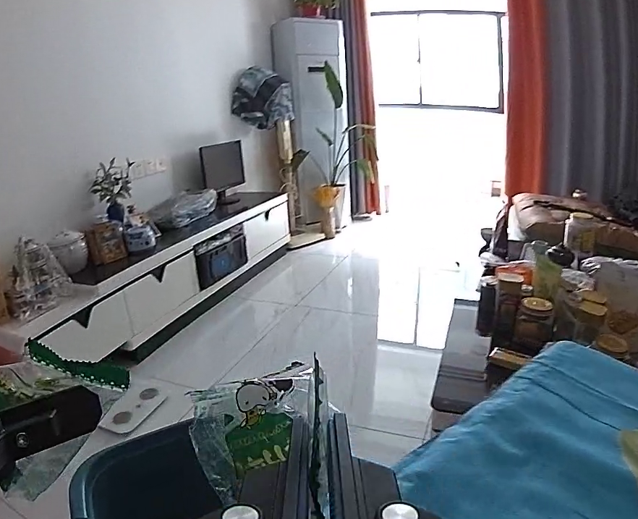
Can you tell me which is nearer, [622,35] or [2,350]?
[2,350]

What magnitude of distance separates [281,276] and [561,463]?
246.0 cm

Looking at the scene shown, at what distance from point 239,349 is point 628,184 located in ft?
10.59

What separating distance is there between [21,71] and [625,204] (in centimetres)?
320.8

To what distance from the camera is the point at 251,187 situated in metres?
3.22

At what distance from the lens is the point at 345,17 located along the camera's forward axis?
3.39m

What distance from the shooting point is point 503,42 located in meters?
3.23

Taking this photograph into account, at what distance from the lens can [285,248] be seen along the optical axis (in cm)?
313.9

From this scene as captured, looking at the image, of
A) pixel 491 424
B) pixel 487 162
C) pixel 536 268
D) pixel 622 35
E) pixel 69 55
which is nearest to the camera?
pixel 491 424

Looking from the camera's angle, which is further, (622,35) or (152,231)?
(622,35)

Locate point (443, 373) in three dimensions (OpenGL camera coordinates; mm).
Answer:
(271, -243, -918)

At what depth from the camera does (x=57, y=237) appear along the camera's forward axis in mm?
1620

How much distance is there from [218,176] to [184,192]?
0.27 m

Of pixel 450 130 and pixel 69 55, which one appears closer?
pixel 69 55

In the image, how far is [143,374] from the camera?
165.2 centimetres

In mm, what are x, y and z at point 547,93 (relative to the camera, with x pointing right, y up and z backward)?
(1788, 1376, -3040)

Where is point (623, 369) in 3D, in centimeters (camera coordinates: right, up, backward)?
(29.9, -9.6, -35.2)

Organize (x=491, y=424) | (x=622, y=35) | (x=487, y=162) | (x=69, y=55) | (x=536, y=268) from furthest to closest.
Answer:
(x=487, y=162)
(x=622, y=35)
(x=69, y=55)
(x=536, y=268)
(x=491, y=424)

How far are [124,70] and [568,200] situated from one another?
284.3cm

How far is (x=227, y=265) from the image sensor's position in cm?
234.4

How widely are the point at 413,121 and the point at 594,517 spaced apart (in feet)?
12.94

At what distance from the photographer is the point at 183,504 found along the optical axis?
15.83 inches

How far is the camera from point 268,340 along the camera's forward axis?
192.5 cm
